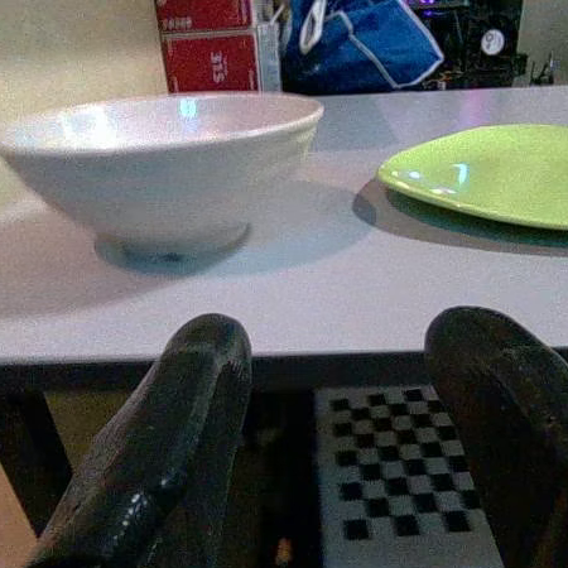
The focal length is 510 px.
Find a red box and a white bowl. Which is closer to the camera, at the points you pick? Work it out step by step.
Red box: at (216, 62), depth ~ 85.1 cm
White bowl: at (165, 173), depth ~ 20.1 cm
Compare the depths: 20.1 < 85.1
Closer: white bowl
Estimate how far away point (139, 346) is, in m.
0.198
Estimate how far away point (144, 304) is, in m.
0.226
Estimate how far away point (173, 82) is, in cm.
86.7
